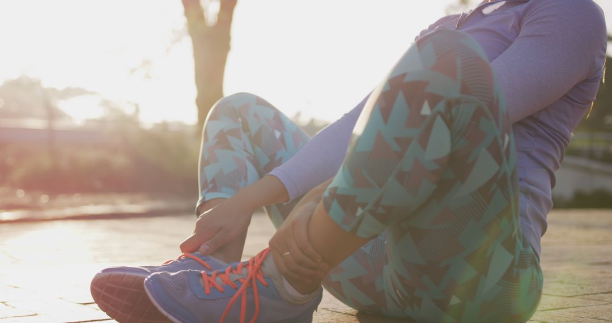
Depth of the spot at pixel <586, 54> from the viewer?
A. 78 cm
B. 314 cm
C. 157 cm
Answer: C
From the camera's point of view, how much farther is the spot at pixel <259, 166> than the white sock at <284, 284>?
A. 16 cm
B. 33 cm
C. 23 cm
D. 48 cm
Answer: B
From where this photo was taken, how far away is the spot at pixel <458, 88>?
A. 135 cm
B. 40 cm
C. 74 cm
Answer: A
